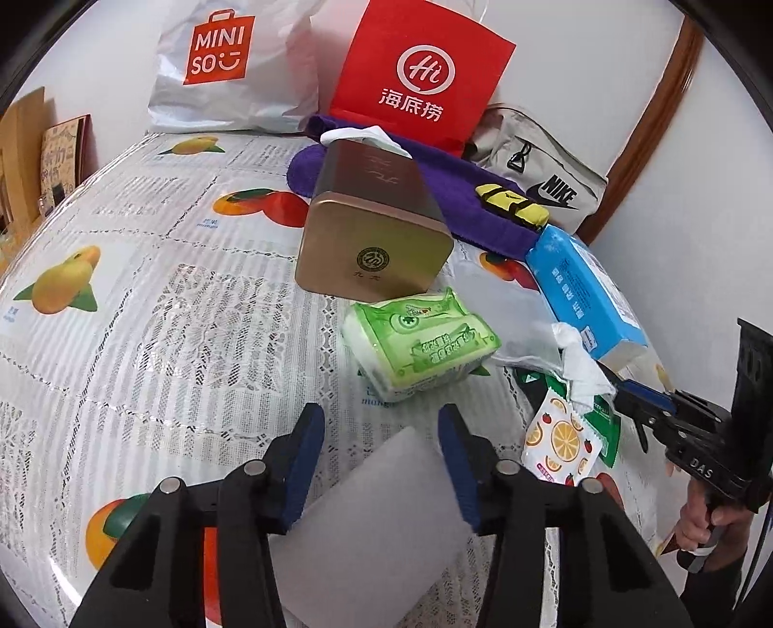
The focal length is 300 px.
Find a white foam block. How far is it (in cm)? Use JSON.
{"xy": [372, 512], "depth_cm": 9.8}
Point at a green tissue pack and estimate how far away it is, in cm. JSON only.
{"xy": [420, 338], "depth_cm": 13.6}
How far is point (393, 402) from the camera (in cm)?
14.1
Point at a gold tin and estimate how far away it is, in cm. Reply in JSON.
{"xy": [372, 232], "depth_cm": 14.5}
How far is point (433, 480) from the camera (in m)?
0.112
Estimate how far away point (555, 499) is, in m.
0.063
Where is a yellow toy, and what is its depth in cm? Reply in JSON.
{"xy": [512, 203], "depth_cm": 33.3}
